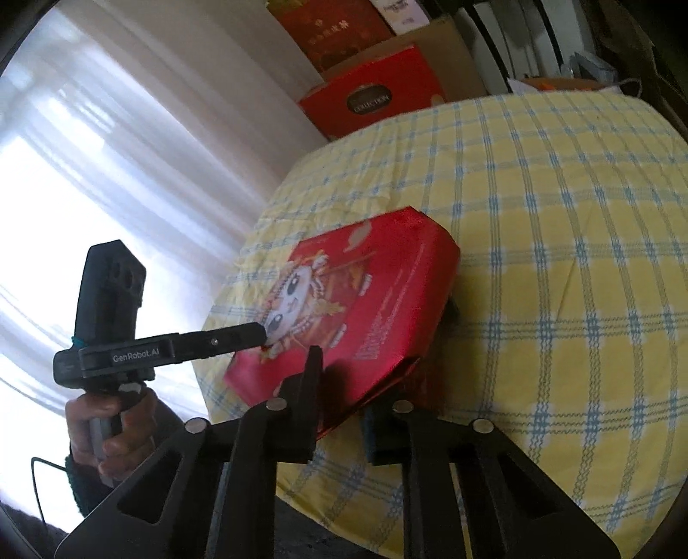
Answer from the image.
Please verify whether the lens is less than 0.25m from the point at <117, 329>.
yes
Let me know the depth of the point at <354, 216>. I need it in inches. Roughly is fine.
About 10in from the camera.
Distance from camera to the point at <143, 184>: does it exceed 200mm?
yes
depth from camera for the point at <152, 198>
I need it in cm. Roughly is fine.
41cm.
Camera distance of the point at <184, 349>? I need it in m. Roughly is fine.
Roughly 0.15m from the viewpoint.
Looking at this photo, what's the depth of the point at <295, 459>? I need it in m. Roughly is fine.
About 0.06m from the camera.
